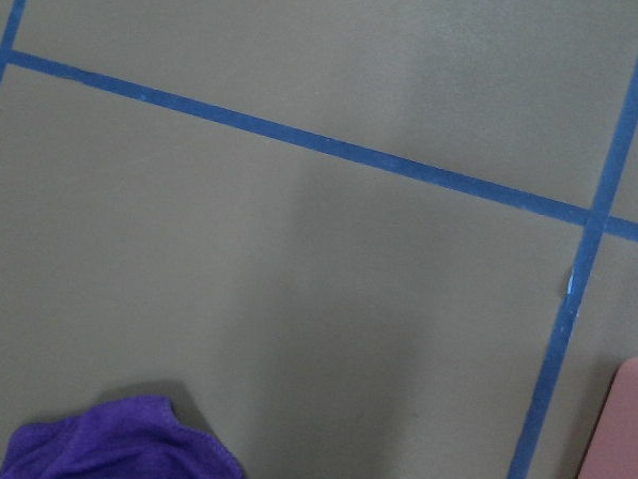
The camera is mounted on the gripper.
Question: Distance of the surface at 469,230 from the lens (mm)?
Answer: roughly 290 millimeters

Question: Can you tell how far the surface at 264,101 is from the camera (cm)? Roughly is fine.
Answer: roughly 31 centimeters

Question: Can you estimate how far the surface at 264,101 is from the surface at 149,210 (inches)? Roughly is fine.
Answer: roughly 4 inches

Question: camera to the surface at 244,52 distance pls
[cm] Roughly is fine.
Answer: roughly 32 centimeters

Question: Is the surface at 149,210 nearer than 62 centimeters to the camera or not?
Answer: yep

